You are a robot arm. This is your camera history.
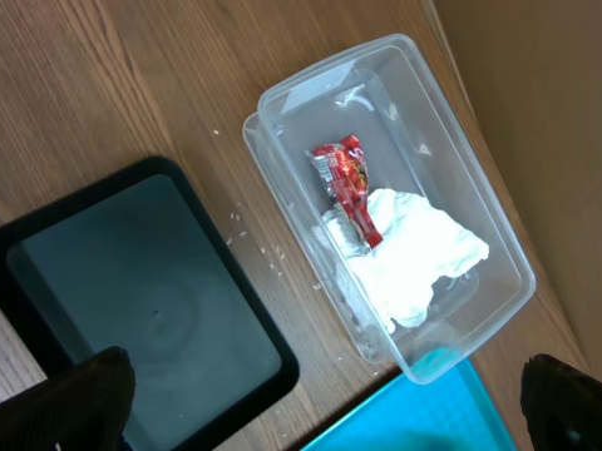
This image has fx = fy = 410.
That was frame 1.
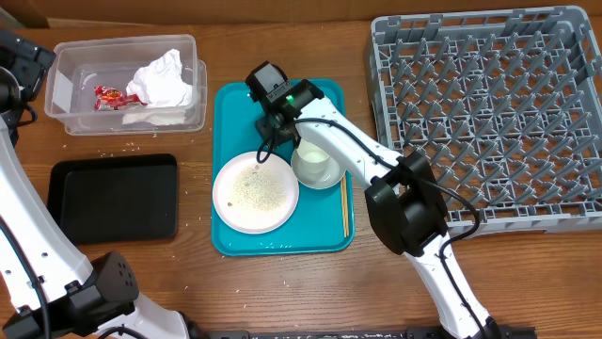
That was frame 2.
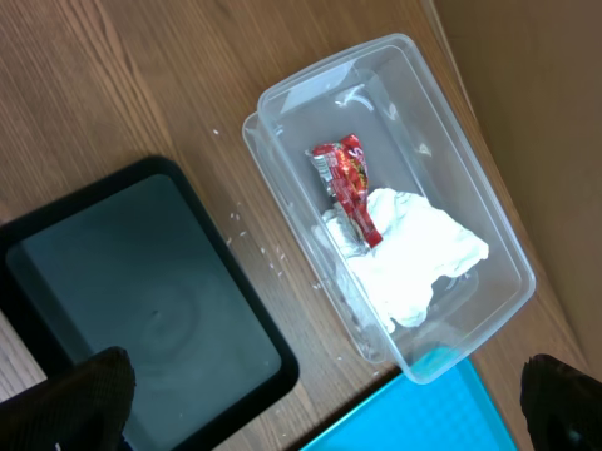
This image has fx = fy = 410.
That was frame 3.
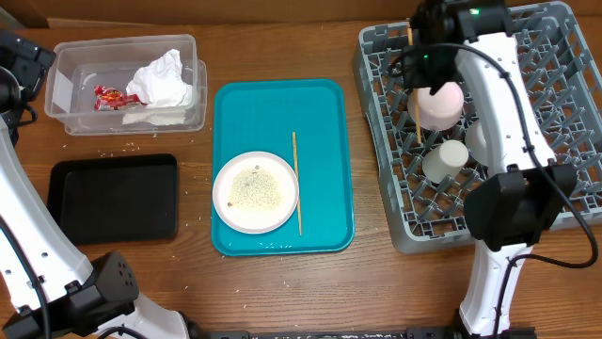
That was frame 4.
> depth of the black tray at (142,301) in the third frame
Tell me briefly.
Approximately 0.419 m.
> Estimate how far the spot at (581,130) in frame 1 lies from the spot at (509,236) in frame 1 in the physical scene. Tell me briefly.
~0.148 m
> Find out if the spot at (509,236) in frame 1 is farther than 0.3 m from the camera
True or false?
true
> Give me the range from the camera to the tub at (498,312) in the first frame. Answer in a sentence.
Its depth is about 0.418 m.
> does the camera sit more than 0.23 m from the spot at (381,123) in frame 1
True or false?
true
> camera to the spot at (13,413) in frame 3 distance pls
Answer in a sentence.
That's 0.066 m.
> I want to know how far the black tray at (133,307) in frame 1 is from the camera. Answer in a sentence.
The depth is 0.416 m.
